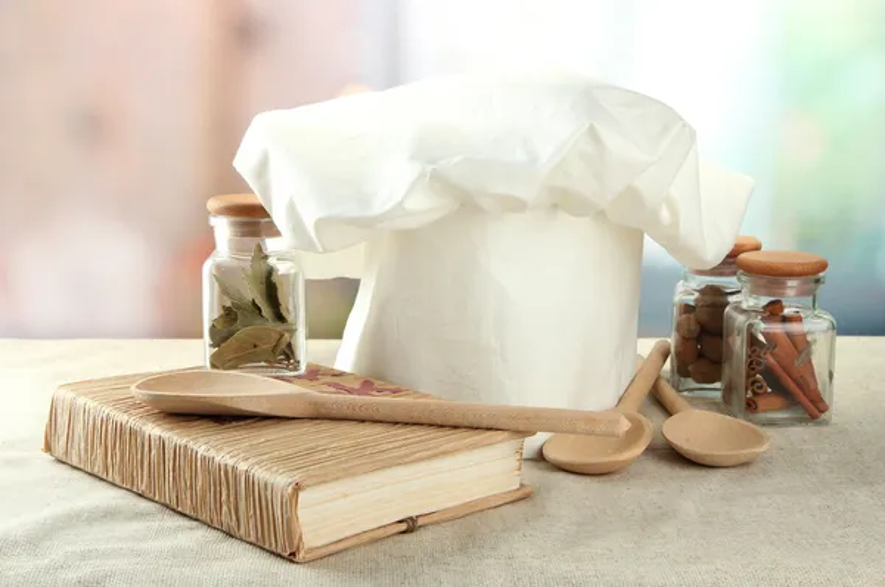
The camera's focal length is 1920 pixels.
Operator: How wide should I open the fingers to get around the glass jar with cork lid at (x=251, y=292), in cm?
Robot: Roughly 6.1 centimeters.
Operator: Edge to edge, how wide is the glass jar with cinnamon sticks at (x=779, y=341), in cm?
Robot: Roughly 6.8 centimeters.
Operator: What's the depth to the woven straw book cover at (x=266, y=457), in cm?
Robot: Roughly 97.1 centimeters.
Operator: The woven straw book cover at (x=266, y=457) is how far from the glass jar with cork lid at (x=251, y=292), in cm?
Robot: Roughly 21.1 centimeters.
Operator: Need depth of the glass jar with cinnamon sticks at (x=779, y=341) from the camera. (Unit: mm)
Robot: Roughly 1172 millimeters.
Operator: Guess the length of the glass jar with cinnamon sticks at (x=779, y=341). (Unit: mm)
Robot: Roughly 106 millimeters.
